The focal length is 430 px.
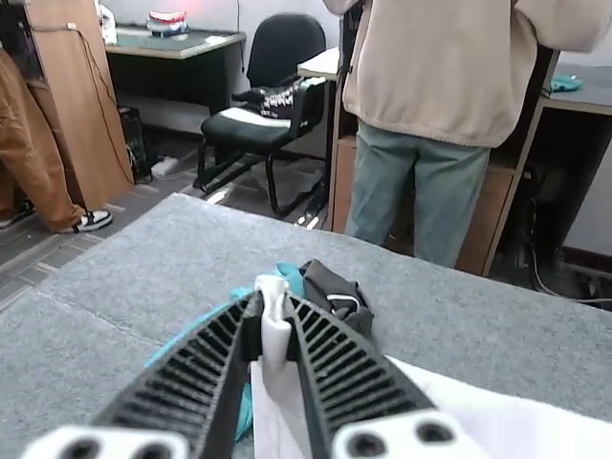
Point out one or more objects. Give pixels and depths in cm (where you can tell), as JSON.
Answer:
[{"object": "office chair", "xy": [285, 50], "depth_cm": 221.1}, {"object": "white shirt", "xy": [278, 383]}, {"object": "person", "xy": [449, 96], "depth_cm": 93.3}]

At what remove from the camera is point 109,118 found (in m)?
2.092

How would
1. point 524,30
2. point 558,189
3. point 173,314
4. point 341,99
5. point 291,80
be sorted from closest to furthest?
point 173,314
point 524,30
point 341,99
point 558,189
point 291,80

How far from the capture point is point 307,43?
2.139 metres

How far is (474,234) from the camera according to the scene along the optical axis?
1305 mm

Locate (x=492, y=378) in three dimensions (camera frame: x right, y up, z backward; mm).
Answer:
(215, -166, -474)

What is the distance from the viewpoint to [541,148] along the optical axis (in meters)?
1.691

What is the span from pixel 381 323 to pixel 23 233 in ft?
6.196

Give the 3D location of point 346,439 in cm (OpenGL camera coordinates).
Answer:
(0.9, -3.5, -7.2)

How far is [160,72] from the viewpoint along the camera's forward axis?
2.484 m

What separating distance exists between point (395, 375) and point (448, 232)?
1.087m

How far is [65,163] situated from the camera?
194.7 cm

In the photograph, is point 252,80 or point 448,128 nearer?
point 448,128

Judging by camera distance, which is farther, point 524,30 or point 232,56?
point 232,56

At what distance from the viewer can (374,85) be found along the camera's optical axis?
0.974 metres

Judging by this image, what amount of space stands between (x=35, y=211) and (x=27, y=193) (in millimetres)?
293

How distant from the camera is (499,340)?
0.517m

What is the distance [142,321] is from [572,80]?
1626 mm
